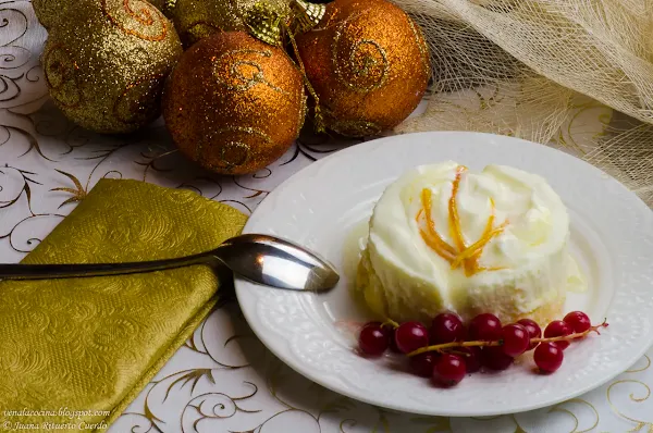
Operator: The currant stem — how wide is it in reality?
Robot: 2 mm
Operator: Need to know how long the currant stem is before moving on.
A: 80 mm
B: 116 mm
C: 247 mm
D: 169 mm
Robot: A
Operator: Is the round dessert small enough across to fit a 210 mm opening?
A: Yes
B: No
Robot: A
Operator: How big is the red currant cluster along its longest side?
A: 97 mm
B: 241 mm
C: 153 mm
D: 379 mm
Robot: A
